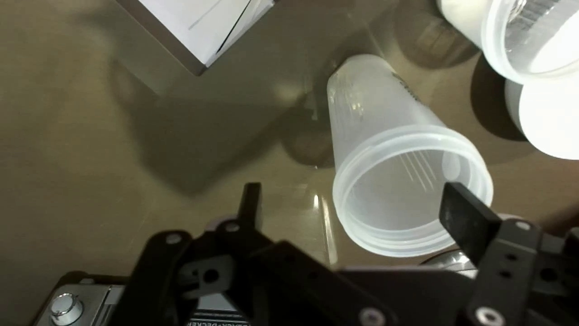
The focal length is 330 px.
* **distance from pixel column 476, row 242 to pixel column 377, row 69 (inches):** 8
* **distance from pixel column 5, row 198 to pixel column 317, row 265 (inches):** 20
* **distance from pixel column 444, row 80 to pixel column 116, row 169 (inches):** 15
* **pixel column 258, row 28 z distance from camera (inches):** 12
* **distance camera to pixel column 444, row 80 (inches):** 14
* **more remote of pixel column 116, row 169 and pixel column 377, row 69:** pixel column 116, row 169
* **closest to lens, pixel column 5, row 198 or pixel column 317, row 265:** pixel column 317, row 265
* **pixel column 476, row 242 camera distance (inches):** 5
